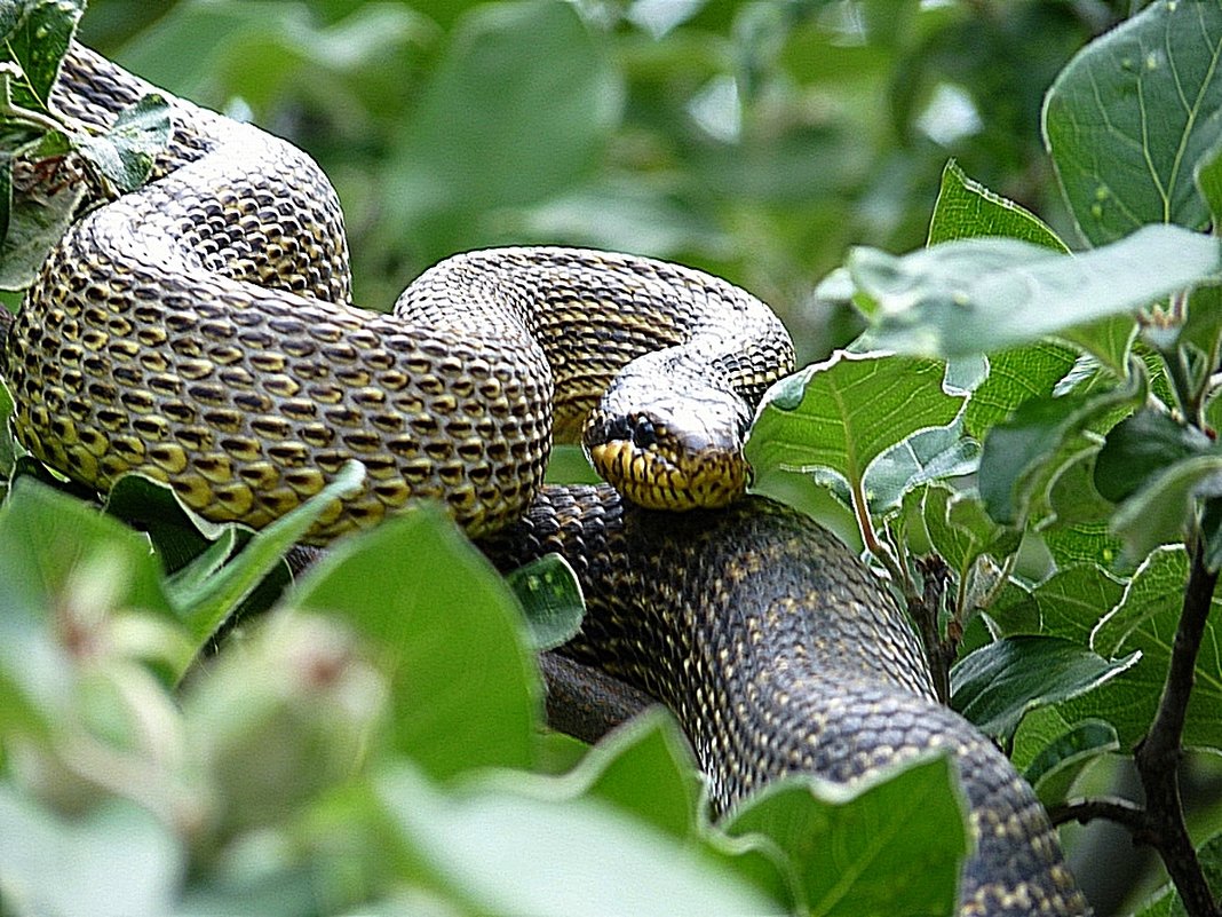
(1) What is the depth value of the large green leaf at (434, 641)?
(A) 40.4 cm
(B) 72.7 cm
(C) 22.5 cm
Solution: A
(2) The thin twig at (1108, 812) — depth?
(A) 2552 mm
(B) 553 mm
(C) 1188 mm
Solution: B
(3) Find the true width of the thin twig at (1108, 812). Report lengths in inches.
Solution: 0.2 in
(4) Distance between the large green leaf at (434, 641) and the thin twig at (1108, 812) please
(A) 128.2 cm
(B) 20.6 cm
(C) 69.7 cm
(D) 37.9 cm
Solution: B
